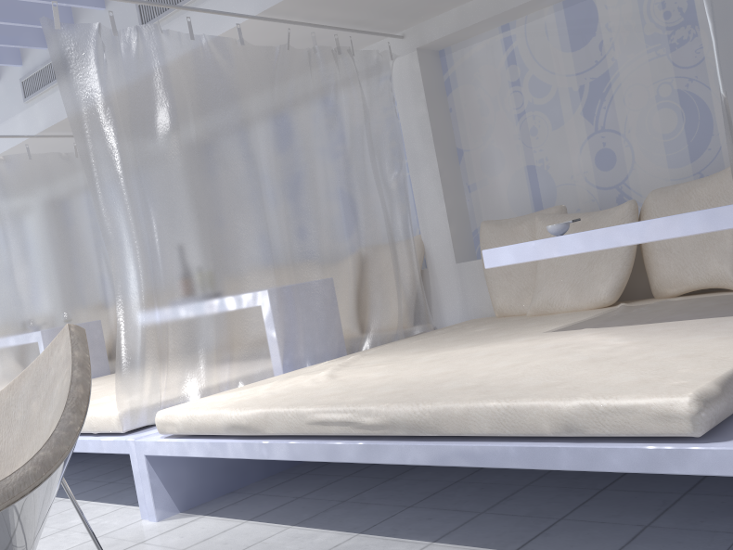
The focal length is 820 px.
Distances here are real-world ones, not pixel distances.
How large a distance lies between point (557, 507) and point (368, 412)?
616 mm

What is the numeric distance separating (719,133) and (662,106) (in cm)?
29

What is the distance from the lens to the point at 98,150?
10.1 feet

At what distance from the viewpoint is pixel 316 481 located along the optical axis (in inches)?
123

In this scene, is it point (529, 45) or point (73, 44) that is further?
point (529, 45)

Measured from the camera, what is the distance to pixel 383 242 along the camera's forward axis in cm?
411

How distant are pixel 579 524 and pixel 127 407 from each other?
66.9 inches

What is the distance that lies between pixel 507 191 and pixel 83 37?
2.29 meters

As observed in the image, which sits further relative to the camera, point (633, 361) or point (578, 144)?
point (578, 144)

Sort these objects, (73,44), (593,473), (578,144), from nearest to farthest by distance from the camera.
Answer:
(593,473)
(73,44)
(578,144)

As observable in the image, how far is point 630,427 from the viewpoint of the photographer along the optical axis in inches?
67.0

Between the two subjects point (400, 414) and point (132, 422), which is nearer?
point (400, 414)

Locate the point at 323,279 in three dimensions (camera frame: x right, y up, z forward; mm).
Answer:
(-200, -21, 3804)

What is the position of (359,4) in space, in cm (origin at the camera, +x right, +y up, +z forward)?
(-3, 128, 389)

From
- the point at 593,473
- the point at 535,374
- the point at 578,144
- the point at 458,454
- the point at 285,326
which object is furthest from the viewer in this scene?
the point at 578,144

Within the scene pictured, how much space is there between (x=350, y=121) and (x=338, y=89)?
0.56ft

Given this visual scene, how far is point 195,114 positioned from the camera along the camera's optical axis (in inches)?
135

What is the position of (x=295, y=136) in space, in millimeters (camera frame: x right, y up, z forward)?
(-329, 640, 3804)

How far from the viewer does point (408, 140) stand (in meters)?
4.54

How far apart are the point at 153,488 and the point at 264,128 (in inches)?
64.3

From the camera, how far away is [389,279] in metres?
4.10

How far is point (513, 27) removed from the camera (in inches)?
167

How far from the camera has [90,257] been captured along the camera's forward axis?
537 centimetres
